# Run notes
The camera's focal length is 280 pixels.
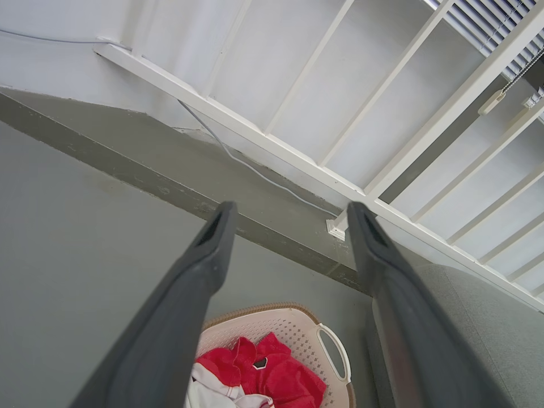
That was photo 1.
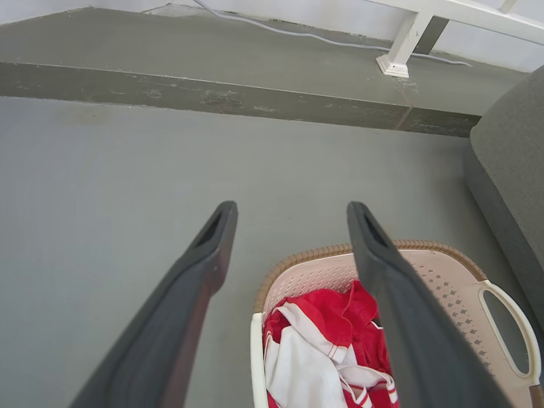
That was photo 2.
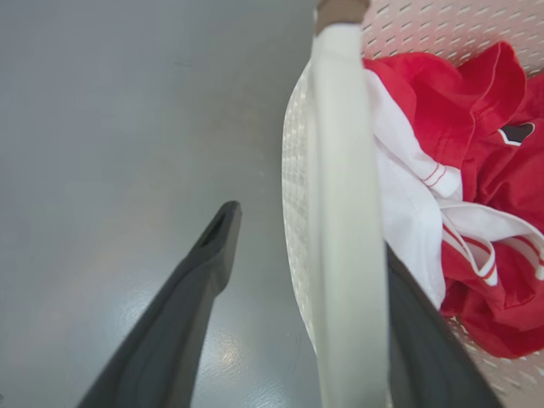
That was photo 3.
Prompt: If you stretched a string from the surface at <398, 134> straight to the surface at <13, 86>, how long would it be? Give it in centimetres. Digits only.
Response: 23

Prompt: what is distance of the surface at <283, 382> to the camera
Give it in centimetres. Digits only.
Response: 24

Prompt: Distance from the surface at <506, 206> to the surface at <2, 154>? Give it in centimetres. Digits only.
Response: 33

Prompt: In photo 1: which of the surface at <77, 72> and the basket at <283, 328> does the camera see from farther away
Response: surface at <77, 72>

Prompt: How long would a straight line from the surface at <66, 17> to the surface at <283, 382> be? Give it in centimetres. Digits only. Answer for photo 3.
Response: 32

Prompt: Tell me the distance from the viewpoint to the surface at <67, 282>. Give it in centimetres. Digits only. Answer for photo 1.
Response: 51

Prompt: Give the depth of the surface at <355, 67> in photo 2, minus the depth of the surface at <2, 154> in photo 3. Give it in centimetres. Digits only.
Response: 49

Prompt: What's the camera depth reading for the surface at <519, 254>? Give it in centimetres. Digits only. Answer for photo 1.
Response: 107

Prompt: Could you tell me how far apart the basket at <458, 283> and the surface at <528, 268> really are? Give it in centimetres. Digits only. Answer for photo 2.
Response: 19

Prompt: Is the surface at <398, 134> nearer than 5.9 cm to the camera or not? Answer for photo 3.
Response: nope

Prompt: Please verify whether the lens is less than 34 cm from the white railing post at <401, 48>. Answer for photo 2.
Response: nope

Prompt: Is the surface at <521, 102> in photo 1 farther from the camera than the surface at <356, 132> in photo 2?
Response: yep

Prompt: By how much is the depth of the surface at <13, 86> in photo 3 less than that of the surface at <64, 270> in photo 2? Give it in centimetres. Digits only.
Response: 22

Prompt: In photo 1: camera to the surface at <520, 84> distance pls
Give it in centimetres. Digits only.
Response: 76

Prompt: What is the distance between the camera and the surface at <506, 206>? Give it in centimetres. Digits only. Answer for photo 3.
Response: 18

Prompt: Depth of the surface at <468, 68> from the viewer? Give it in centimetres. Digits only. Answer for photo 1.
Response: 87

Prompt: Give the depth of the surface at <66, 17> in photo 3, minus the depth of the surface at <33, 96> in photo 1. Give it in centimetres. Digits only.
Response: -50

